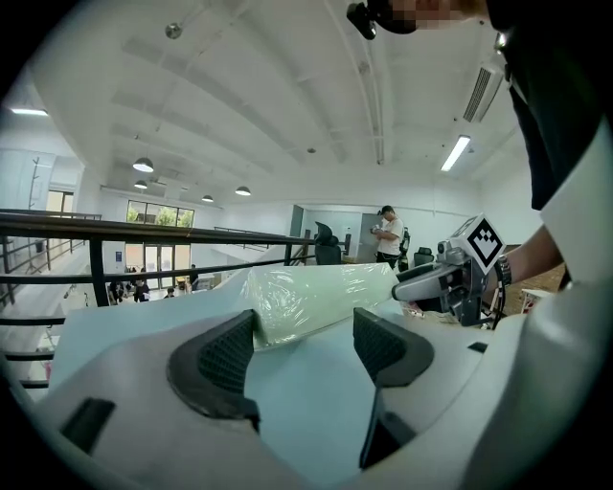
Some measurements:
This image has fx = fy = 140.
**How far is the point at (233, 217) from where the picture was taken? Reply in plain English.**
22.0 feet, roughly.

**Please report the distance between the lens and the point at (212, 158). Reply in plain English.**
About 14.1 feet from the camera.

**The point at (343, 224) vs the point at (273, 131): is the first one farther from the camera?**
yes

